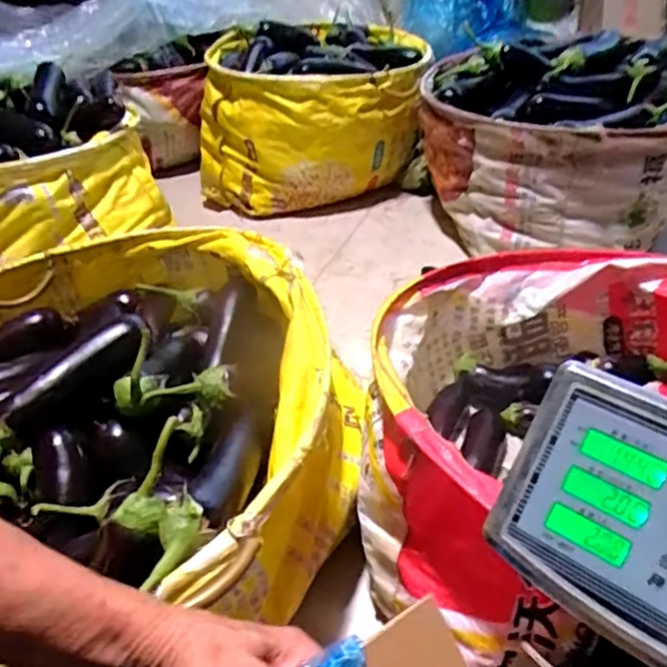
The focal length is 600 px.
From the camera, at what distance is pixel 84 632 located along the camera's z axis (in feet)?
1.017

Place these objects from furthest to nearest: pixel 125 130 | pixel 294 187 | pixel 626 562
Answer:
pixel 294 187 → pixel 125 130 → pixel 626 562

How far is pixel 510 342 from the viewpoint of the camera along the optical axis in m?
0.975

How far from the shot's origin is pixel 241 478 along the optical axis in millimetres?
565

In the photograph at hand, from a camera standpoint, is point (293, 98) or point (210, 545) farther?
point (293, 98)

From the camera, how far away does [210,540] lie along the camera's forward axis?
477 mm

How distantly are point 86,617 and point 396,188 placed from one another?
1256 mm

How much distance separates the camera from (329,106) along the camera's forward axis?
1.173 meters

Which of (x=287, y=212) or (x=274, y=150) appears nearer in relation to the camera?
(x=274, y=150)

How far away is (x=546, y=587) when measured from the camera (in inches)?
17.22

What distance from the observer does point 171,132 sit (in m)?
1.548

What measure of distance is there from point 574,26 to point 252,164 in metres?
1.145

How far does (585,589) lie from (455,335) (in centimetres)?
55.7

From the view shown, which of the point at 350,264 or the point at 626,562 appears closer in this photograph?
the point at 626,562

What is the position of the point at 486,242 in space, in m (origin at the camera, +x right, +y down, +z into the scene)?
(0.295, -0.176, 1.161)

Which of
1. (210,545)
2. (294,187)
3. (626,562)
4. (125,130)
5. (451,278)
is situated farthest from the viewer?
(294,187)

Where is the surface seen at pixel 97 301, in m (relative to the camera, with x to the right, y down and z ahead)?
(-0.351, -0.048, 0.898)

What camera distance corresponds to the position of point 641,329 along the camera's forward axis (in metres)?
0.939

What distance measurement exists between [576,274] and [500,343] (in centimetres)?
15.6

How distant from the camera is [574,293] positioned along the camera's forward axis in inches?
36.67

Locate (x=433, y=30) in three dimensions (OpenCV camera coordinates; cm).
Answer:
(30.0, -90.6, 180.5)

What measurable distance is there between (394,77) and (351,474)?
0.896 metres

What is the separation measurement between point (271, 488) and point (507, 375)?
53.1 centimetres
